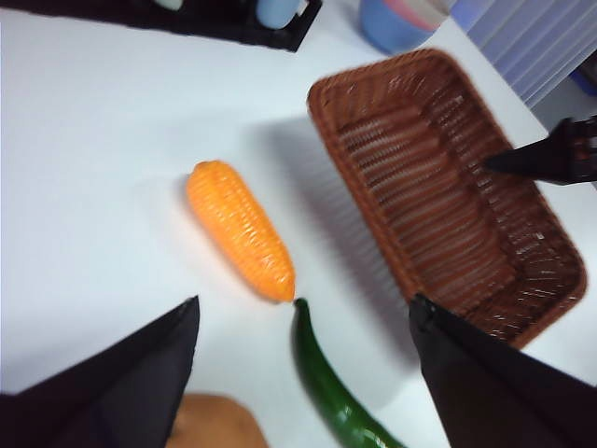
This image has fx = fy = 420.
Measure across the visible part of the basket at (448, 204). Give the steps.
Physical span ≈ 29.4 cm
Edge pixels: (360, 66), (532, 340)
Span in the image = √((532 − 360)² + (340 − 66)²) = 324 px
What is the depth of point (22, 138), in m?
0.335
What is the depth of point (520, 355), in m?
0.092
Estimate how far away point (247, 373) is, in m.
0.318
